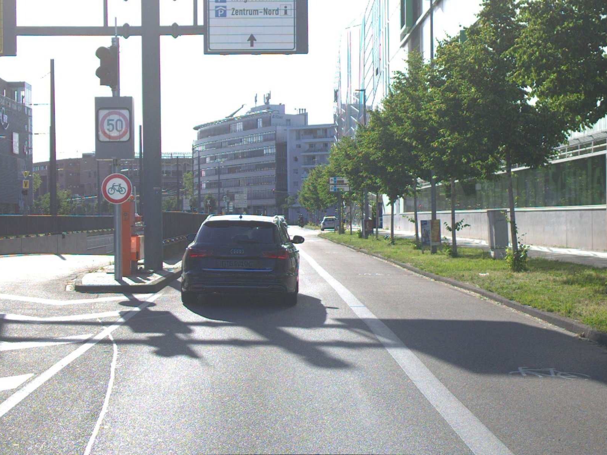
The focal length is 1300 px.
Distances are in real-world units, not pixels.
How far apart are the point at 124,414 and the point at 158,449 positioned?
144 centimetres

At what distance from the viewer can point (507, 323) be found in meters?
17.9

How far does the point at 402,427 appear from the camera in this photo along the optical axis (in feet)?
30.8

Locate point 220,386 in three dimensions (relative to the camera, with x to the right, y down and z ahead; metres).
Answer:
(-0.71, 1.36, 11.19)

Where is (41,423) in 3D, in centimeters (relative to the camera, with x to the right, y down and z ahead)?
(-185, 138, 919)

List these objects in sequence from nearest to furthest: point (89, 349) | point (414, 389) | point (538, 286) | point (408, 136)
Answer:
1. point (414, 389)
2. point (89, 349)
3. point (538, 286)
4. point (408, 136)

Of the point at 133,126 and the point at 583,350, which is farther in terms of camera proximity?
the point at 133,126

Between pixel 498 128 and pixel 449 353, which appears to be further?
pixel 498 128

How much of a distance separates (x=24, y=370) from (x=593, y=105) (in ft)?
39.3

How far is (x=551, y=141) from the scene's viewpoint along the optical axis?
1167 inches

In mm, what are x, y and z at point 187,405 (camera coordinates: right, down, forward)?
(-921, 1399, 10290)

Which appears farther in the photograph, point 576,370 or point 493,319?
point 493,319

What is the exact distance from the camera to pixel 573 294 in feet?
69.2

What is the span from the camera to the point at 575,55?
19.5 m

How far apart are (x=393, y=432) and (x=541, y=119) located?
2110cm

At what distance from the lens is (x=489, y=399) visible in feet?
35.5

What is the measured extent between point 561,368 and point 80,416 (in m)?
5.43

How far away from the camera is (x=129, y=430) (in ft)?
29.7

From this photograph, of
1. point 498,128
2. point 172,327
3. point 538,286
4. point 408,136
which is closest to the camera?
point 172,327

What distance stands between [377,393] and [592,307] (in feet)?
27.5

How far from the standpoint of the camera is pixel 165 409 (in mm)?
10150

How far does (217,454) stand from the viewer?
8213 millimetres

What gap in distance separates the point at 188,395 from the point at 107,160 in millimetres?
15219
